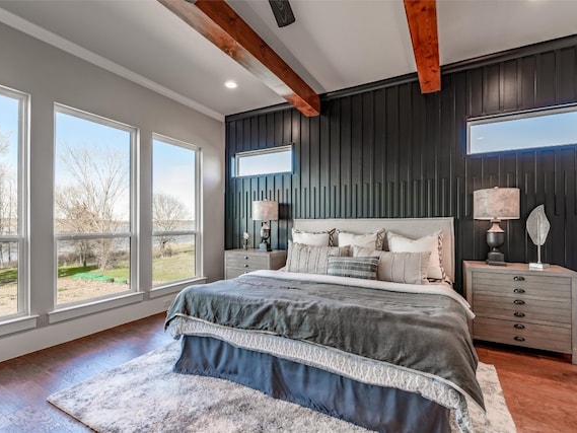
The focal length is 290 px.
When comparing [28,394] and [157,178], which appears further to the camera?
[157,178]

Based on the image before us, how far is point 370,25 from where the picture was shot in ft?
8.75

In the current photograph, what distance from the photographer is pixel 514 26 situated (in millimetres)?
2687

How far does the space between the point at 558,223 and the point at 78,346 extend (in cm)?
496

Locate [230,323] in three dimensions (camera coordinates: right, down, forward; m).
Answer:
(-0.42, 0.78, 2.09)

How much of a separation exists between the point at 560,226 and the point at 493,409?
2.10 meters

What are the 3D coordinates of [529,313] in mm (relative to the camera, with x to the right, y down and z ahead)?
(2223, 897, 2626)

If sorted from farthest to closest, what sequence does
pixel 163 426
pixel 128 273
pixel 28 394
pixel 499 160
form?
1. pixel 128 273
2. pixel 499 160
3. pixel 28 394
4. pixel 163 426

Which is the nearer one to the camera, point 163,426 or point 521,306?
point 163,426

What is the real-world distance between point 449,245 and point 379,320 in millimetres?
2095

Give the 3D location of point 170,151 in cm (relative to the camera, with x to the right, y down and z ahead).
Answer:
(-173, -95, 428)

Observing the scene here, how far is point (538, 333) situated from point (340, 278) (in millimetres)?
1846

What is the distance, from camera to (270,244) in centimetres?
458

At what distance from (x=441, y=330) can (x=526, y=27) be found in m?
3.01

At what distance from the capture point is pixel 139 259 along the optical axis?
12.3 feet

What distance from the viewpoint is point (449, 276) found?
10.7ft

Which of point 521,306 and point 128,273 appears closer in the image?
point 521,306

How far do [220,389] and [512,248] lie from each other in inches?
125

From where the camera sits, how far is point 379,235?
3.46 metres

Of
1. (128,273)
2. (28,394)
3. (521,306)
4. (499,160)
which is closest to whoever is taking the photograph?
(28,394)

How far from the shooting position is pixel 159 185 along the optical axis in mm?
4085

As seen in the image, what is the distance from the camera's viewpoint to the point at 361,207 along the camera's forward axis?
3877 millimetres

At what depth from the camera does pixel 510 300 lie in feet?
8.83
